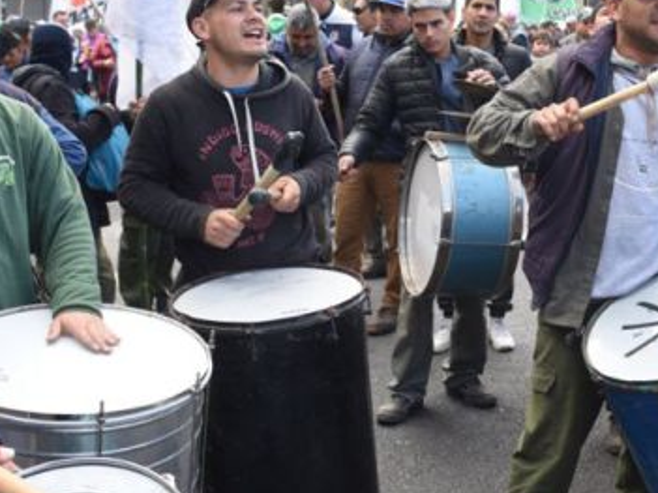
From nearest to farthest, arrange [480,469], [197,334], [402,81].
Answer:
[197,334], [480,469], [402,81]

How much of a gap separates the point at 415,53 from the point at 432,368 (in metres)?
1.81

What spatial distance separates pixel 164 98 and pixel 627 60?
160cm

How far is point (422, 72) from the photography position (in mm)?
6628

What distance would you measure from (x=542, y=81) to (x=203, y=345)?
4.54 feet

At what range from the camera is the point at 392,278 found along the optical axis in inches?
284

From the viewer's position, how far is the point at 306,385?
3588 millimetres

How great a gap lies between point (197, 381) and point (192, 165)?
51.5 inches

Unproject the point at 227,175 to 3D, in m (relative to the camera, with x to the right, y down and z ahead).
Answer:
(-0.34, -0.25, 4.11)

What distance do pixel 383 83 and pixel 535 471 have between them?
3.55 m

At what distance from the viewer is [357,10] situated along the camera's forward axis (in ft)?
41.5

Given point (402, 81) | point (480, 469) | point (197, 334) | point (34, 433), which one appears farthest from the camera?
point (402, 81)

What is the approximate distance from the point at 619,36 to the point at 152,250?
7.96ft

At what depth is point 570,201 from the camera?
3.60 metres

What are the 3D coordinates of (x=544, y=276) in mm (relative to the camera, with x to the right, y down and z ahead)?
(685, 97, 3627)

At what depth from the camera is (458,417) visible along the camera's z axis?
228 inches

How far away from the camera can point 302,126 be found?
426cm

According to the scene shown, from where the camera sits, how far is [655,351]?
10.5 feet

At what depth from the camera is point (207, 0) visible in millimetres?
4074

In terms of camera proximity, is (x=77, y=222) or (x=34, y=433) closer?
(x=34, y=433)

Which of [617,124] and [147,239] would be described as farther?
[147,239]

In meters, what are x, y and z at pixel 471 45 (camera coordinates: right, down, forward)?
(0.92, -1.31, 7.45)
